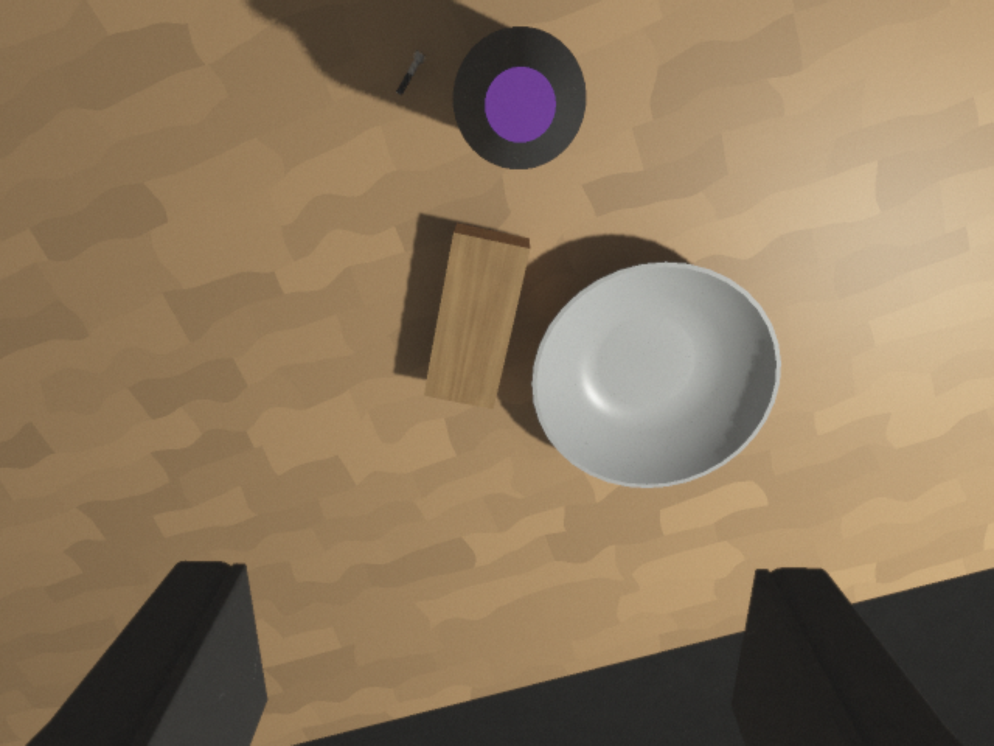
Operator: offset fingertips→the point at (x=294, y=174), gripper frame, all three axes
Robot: The gripper-frame move from the fingertips to the point at (x=294, y=174) is 140 mm left, 11 mm up and 410 mm forward.
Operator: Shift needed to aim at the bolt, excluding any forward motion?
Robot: In the wrist camera view, aligning the jaws with the bolt takes a move of 58 mm left and 75 mm up.
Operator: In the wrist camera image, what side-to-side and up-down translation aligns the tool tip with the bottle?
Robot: The planar move that aligns the end effector with the bottle is 7 mm right and 62 mm up.
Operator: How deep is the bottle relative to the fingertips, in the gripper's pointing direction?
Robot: The forward offset of the bottle from the gripper's fingertips along the approach axis is 245 mm.
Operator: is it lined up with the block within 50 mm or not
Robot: no
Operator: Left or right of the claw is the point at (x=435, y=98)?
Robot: Measured against the claw, the point at (x=435, y=98) lies left.
